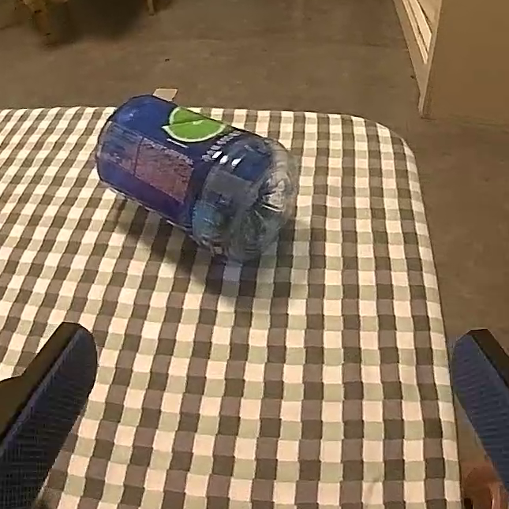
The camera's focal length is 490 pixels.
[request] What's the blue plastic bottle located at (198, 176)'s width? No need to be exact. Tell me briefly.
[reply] The blue plastic bottle located at (198, 176): about 6 cm.
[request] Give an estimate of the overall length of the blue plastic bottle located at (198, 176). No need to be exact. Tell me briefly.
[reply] Probably 12 cm.
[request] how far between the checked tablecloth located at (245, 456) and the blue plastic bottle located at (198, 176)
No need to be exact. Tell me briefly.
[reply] roughly 14 cm
